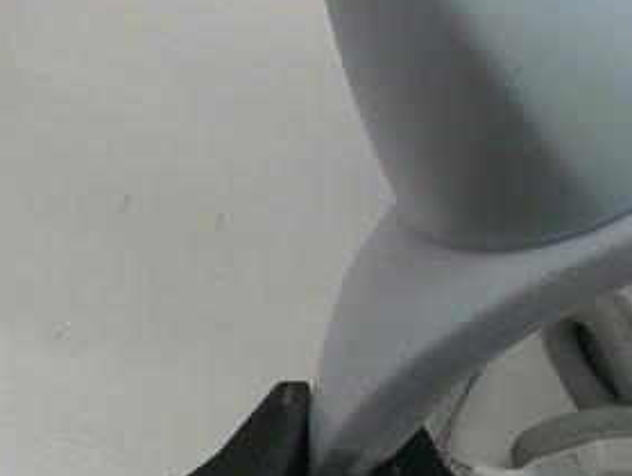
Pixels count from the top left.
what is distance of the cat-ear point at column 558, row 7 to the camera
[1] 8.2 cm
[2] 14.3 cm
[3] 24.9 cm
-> 1
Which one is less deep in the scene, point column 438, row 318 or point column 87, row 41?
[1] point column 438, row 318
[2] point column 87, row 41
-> 1
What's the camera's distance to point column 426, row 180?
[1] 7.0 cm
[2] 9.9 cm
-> 2
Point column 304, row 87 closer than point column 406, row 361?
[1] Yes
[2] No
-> 2
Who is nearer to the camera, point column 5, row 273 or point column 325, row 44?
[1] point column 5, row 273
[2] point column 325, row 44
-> 1
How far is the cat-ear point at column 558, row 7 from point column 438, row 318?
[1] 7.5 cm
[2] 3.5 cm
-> 2
